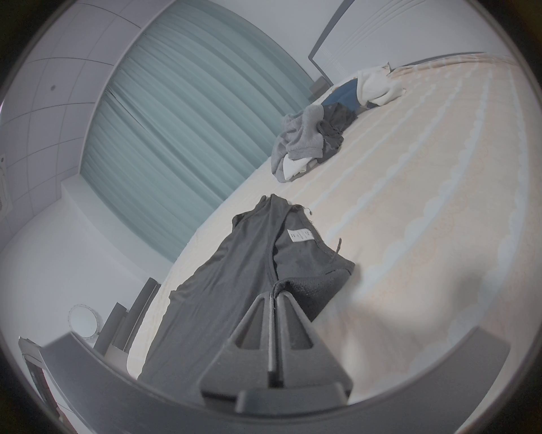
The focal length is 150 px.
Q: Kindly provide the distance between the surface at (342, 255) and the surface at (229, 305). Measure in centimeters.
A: about 17.5 cm
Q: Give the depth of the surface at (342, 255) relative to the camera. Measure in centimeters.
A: about 13.9 cm
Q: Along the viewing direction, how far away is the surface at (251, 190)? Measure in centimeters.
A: about 70.5 cm
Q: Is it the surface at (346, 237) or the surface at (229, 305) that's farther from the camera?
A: the surface at (229, 305)
